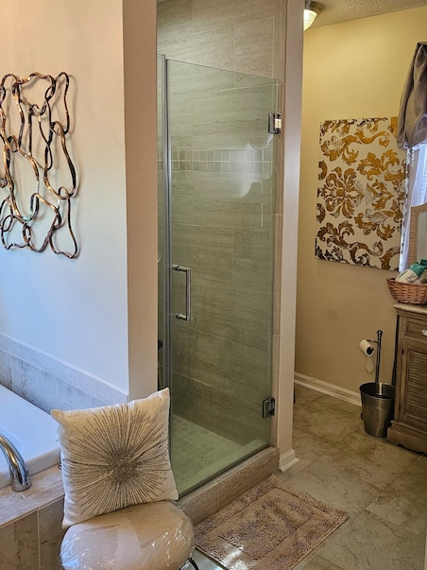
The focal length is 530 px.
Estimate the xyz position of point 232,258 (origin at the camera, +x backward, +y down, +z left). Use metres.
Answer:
(-2.76, -0.14, -0.10)

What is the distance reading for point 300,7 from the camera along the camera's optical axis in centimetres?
255

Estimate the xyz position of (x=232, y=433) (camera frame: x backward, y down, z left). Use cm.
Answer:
(-282, 77, -10)

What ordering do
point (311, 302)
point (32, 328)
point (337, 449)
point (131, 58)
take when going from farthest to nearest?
point (311, 302) → point (337, 449) → point (32, 328) → point (131, 58)

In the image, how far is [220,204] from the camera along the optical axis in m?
2.66

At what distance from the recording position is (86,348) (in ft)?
7.13

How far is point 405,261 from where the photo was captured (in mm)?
3312

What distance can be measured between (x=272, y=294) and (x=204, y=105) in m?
1.02

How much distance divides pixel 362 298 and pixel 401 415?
82 centimetres

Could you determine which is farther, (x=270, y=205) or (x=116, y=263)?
(x=270, y=205)

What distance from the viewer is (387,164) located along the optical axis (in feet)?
10.8

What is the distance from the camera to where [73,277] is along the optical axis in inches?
85.7

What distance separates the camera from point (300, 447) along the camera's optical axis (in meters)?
3.17

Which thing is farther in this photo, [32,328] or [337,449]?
[337,449]

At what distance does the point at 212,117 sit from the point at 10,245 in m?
1.14

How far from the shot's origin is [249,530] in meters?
2.44

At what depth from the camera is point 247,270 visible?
2.77 metres

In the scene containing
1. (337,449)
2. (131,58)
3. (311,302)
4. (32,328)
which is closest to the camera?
(131,58)

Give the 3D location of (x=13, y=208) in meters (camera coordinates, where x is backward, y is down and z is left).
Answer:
(-2.45, -0.35, 0.92)

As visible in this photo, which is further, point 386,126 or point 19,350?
point 386,126

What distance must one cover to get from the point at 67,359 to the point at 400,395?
1.92 m

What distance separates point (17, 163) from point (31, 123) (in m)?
0.24

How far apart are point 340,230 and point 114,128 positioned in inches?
84.8
